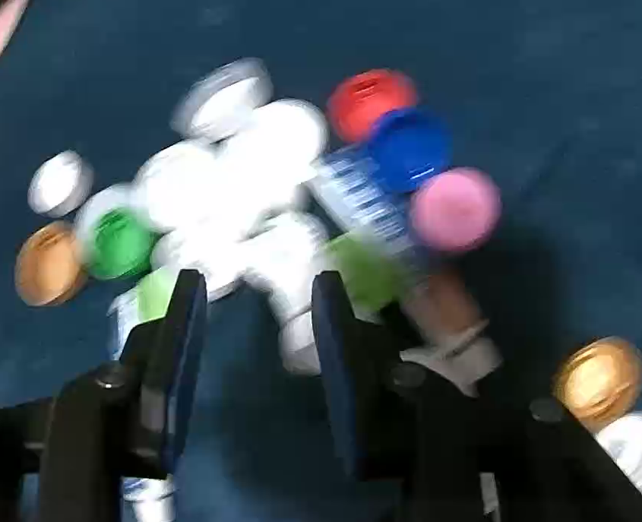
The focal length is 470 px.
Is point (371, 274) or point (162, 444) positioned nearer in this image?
point (162, 444)

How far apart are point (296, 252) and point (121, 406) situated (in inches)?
4.37

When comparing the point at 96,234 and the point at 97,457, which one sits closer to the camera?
the point at 97,457

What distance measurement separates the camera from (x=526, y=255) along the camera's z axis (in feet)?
0.553

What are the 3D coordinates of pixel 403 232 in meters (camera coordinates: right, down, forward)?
(0.031, -0.010, 0.173)

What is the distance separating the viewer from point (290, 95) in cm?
20.8

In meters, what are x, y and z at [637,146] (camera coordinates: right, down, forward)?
(0.138, -0.040, 0.162)

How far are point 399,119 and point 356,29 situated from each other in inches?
2.48

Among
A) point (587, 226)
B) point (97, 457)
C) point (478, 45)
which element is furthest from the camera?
point (478, 45)

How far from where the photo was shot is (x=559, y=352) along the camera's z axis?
0.158 meters

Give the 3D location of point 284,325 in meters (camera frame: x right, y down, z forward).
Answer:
(-0.013, 0.025, 0.177)

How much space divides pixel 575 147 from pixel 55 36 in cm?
33.6

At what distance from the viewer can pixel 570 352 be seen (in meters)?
0.157

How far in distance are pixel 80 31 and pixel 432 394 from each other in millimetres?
316

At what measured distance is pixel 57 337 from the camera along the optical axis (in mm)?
211

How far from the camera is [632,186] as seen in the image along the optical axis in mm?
160

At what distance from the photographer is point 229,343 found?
18.9cm

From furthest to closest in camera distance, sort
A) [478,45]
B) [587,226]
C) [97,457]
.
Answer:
1. [478,45]
2. [587,226]
3. [97,457]

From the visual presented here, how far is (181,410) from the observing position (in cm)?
8.4

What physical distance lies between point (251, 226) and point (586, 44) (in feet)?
0.574

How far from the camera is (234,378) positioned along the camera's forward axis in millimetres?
186

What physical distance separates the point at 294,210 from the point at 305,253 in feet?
0.070
